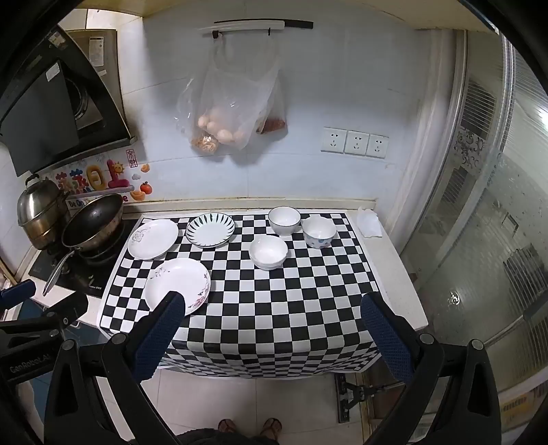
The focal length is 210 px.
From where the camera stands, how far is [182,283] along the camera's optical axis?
1.876 feet

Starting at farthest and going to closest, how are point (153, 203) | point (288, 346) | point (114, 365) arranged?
point (153, 203)
point (288, 346)
point (114, 365)

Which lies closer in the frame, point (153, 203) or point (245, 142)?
point (245, 142)

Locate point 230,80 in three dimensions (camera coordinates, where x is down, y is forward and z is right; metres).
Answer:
(-0.430, 0.474, -0.117)

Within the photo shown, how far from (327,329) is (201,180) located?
0.67 m

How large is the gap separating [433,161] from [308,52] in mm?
540

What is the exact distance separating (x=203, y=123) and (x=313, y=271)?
22.02 inches

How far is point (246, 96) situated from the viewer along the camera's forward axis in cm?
49.6

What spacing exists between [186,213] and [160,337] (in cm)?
80.8

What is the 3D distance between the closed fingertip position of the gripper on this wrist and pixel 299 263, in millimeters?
523

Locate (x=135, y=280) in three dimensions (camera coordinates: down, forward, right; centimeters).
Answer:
(15.3, 56.4, -44.1)

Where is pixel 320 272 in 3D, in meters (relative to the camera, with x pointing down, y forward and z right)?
(0.119, 0.617, 0.145)

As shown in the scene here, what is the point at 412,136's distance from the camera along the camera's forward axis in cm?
62.6

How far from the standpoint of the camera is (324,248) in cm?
69.2

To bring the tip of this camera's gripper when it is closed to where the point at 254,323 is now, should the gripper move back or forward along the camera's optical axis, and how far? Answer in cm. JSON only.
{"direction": "forward", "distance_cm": 36.5}

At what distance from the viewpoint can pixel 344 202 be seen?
0.84 metres

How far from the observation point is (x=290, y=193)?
82.1 centimetres

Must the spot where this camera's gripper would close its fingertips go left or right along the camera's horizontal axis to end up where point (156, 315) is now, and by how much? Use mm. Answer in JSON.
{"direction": "left", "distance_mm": 54}

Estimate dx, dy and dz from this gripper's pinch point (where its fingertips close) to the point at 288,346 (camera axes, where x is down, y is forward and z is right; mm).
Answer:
(234, 320, 38)

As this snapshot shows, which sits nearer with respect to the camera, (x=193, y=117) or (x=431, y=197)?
(x=193, y=117)

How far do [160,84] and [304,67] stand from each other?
46.1cm

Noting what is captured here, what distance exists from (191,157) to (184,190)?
15.3 cm

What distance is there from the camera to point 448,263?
1.705ft

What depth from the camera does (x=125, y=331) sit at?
43.4 cm

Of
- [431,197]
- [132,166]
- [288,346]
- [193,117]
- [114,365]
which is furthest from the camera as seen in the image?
[132,166]

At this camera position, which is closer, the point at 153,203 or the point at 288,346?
the point at 288,346

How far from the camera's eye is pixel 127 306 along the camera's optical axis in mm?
492
